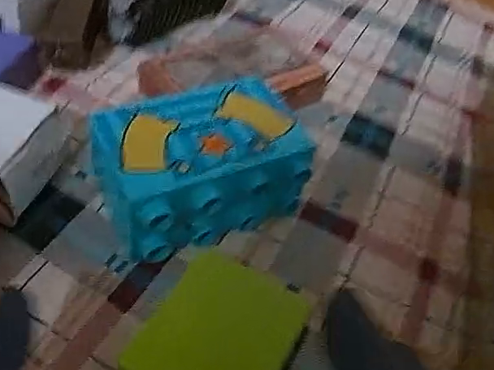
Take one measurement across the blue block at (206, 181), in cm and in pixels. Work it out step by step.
True size ≈ 4.9 cm
Opposite edges: (178, 93), (224, 236)
Size in pixels = sqrt((224 - 178)^2 + (236 - 93)^2) = 150 px
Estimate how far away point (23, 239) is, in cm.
15.7
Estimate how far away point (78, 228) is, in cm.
16.2
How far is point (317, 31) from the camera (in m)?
0.260
